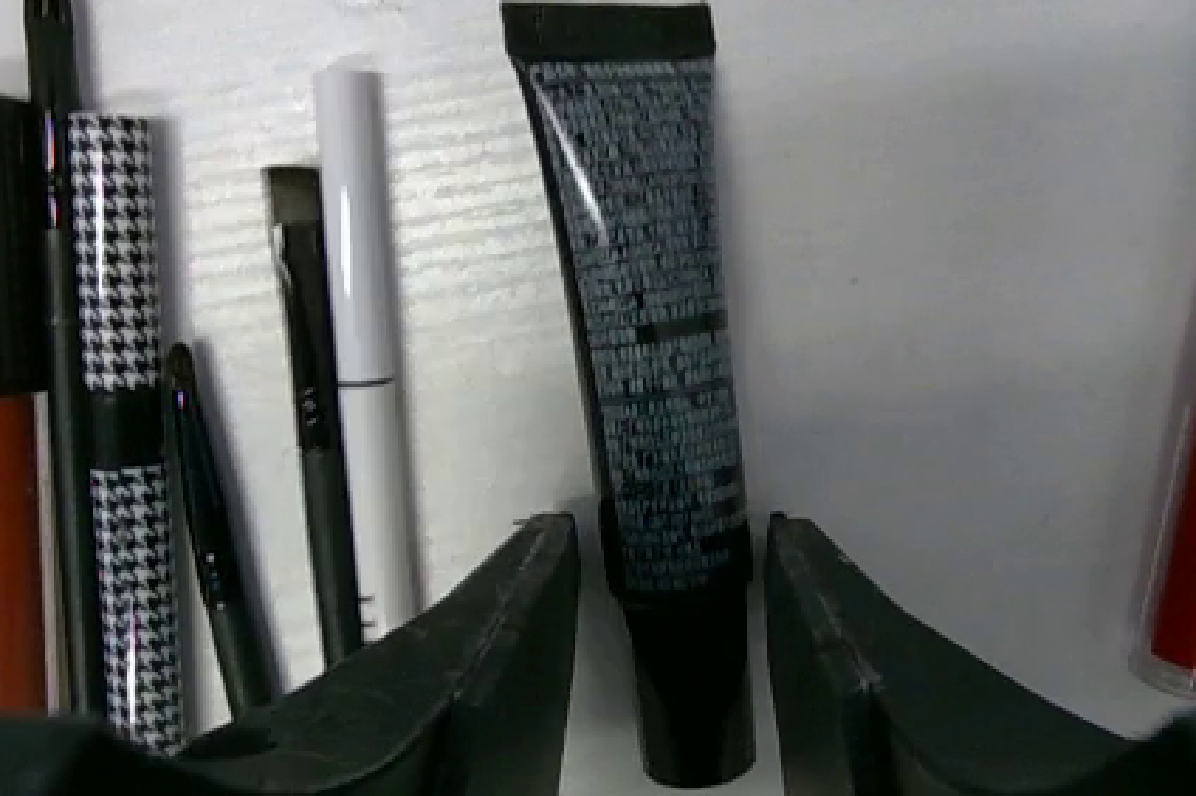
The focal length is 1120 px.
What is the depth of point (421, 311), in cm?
14.6
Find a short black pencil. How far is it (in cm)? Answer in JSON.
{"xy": [207, 517], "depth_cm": 14.7}
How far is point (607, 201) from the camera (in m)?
0.129
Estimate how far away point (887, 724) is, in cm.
7.8
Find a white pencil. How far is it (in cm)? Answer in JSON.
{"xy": [359, 362], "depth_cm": 14.7}
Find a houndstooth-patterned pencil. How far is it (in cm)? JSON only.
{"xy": [122, 421], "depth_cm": 14.4}
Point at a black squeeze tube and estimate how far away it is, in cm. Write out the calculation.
Pixel: (653, 306)
Edge pixels: (607, 5), (662, 782)
Apparent size = sqrt((662 - 607)**2 + (782 - 5)**2) = 779 px
True size ~ 9.7 cm
Distance from the camera = focal length * true size / apparent size = 1120 * 9.7 / 779 = 13.9 cm
